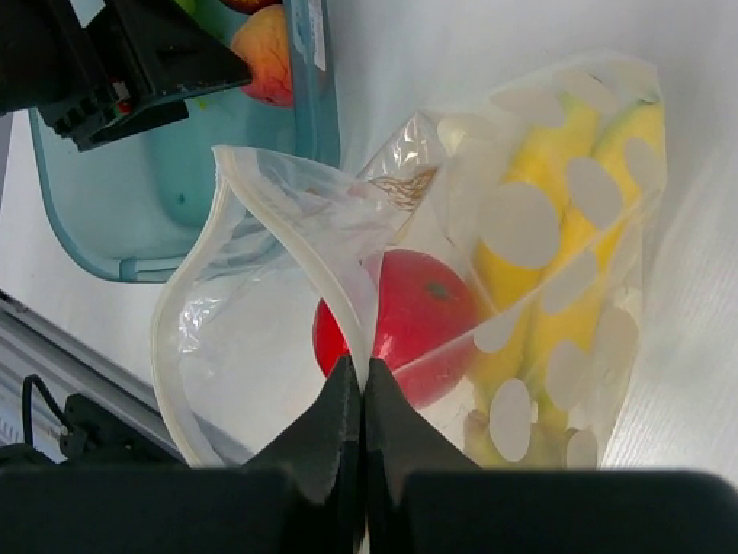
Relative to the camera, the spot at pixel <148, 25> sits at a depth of 31.0 cm.
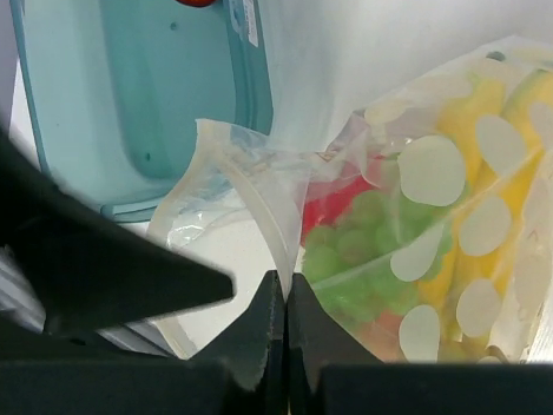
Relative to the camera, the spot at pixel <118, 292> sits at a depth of 18.3 cm.
